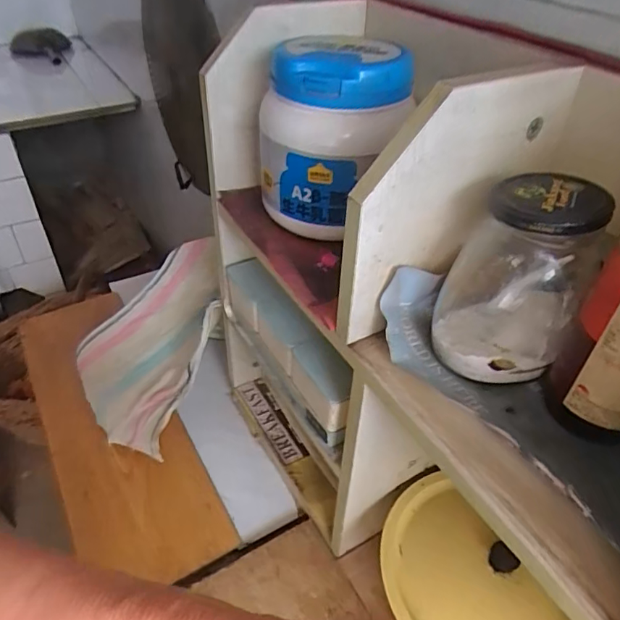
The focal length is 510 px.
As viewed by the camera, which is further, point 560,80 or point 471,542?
point 471,542

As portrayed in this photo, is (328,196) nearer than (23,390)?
Yes

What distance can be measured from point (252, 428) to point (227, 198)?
337 mm

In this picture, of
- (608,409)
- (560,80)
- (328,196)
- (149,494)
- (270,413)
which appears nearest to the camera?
(608,409)

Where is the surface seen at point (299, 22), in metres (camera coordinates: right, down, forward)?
(-0.010, -0.276, 0.487)

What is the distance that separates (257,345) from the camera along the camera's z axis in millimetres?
596

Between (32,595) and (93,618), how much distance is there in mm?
35

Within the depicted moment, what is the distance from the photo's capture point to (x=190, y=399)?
77.7 centimetres

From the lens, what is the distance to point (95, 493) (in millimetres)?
662

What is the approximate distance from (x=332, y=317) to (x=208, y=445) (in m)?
0.41

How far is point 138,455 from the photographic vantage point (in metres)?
0.68

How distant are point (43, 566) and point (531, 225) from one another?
319 mm

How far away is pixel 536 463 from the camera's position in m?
0.30

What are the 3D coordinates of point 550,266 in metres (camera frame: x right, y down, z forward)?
(0.159, -0.029, 0.337)

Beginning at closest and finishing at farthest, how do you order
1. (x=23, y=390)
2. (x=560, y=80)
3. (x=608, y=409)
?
(x=608, y=409) < (x=560, y=80) < (x=23, y=390)

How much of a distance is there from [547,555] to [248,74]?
0.46m

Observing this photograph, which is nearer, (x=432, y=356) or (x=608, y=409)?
(x=608, y=409)

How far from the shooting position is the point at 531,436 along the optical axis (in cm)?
34.6

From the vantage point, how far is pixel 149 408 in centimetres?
70.3

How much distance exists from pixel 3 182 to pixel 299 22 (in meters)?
1.25

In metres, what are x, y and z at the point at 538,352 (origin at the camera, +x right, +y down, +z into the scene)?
(0.160, 0.030, 0.356)

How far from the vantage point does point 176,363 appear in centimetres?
71.8

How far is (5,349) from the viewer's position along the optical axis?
1.45 m
